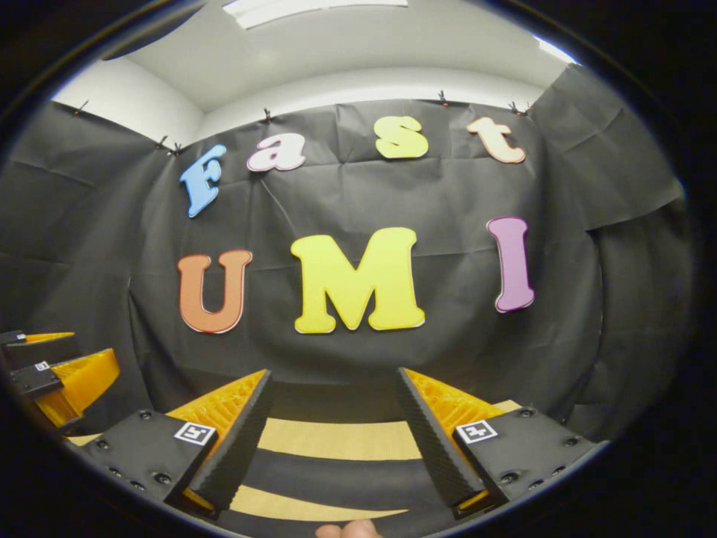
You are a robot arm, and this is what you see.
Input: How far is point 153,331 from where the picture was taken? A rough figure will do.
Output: Its depth is about 0.63 meters.
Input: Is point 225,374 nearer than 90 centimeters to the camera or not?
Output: Yes
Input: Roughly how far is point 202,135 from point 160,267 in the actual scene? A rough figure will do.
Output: Close to 1.44 meters.
